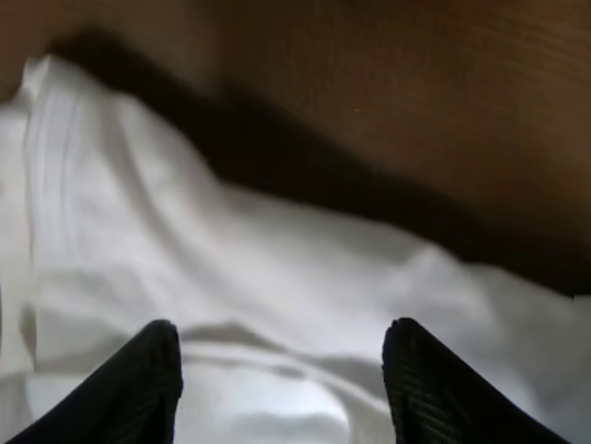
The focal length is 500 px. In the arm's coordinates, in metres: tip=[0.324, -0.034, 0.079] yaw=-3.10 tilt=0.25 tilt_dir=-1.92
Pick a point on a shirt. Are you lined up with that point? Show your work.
Shirt: pixel (247, 260)
Where the gripper would land: (259, 216)
Gap right in the picture: about -0.004 m
Gap up in the picture: about -0.016 m
Picture right, in the arm's axes = (cos(yaw), sin(yaw)) = (cos(-3.10), sin(-3.10)) = (-0.999, -0.042)
Picture up, in the arm's axes = (-sin(yaw), cos(yaw)) = (0.042, -0.999)
Move = gap right * picture right + gap up * picture up = -0.004 * (-0.999, -0.042) + (-0.016) * (0.042, -0.999) = (0.003, 0.016) m
Goal = tip + move = (0.324, -0.034) + (0.003, 0.016) = (0.327, -0.018) m
Length of the move = sqrt(0.003^2 + 0.016^2) = 0.016 m
Lined up (within 0.02 m)? 0.016 < 0.02, so yes
